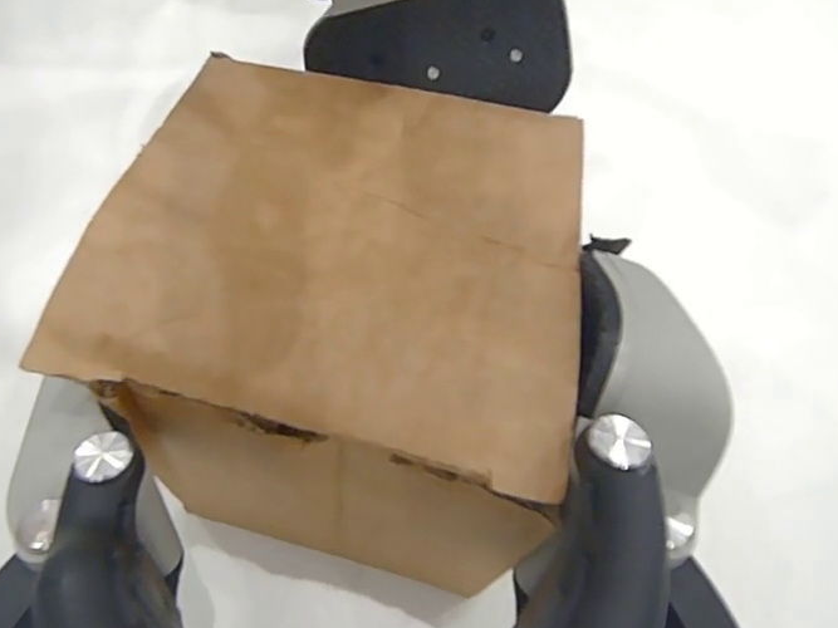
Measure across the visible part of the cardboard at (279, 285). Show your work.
Actual size ≈ 8.0 cm
Edge pixels: (88, 227), (576, 375)
Size in pixels = sqrt((576 - 88)^2 + (375 - 227)^2) = 510 px
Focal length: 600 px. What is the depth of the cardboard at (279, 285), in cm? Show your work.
Distance from the camera = focal length * actual size / size in pixels = 600 * 8.0 / 510 = 9.4 cm
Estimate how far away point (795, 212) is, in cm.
21.3
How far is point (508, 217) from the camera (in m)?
0.100
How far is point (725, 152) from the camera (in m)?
0.228
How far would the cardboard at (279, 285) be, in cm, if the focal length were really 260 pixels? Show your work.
Distance from the camera = focal length * actual size / size in pixels = 260 * 8.0 / 510 = 4.1 cm
